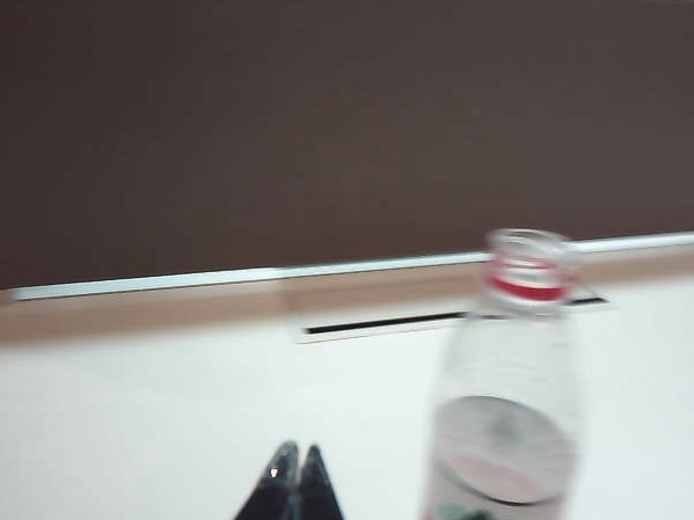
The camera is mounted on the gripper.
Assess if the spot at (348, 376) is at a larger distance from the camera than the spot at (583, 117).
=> No.
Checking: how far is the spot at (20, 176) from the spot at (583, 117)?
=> Roughly 25.2 inches.
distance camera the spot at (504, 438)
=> Roughly 8.1 inches.
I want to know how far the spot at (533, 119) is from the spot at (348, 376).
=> Roughly 15.3 inches.
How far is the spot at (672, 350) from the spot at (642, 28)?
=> Roughly 14.7 inches.
